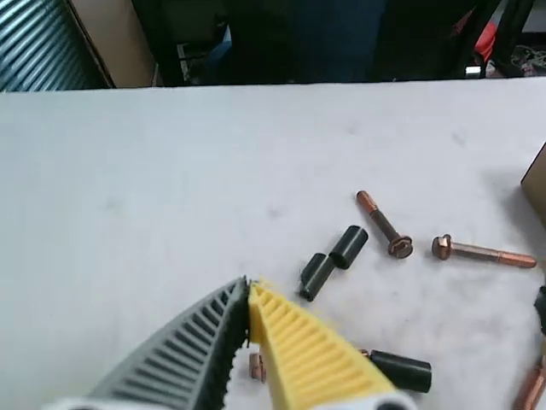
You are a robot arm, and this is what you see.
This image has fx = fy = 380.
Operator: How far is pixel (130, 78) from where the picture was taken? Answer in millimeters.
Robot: 1096
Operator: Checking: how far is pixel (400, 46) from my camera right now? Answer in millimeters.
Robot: 615
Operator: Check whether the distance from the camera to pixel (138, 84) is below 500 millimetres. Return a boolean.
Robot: false
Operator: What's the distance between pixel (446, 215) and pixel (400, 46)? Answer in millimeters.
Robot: 396
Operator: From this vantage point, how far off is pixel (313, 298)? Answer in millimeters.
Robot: 267
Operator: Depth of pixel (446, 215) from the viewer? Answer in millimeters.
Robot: 323
